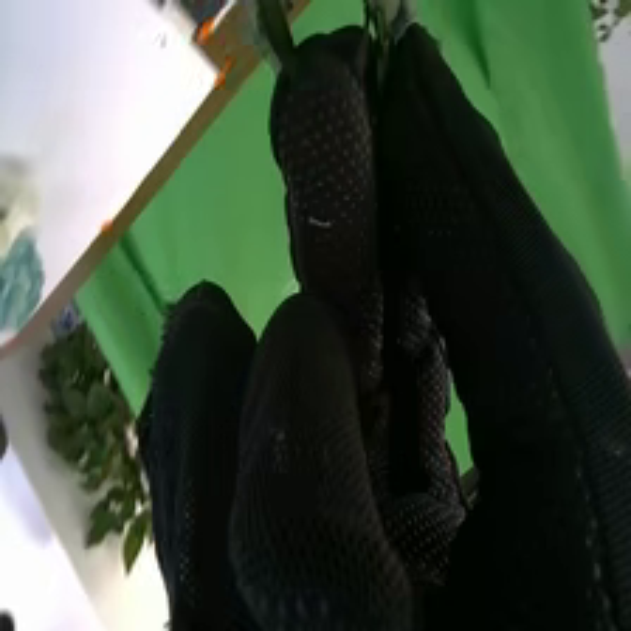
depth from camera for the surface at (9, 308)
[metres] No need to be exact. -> Around 0.23 metres
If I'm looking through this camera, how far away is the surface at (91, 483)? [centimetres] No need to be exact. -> Around 251 centimetres
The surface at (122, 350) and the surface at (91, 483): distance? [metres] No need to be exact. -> Around 1.75 metres
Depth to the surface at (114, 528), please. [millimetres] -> Around 2552 millimetres
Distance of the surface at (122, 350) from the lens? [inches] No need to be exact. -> Around 50 inches
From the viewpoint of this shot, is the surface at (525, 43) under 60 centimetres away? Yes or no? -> No
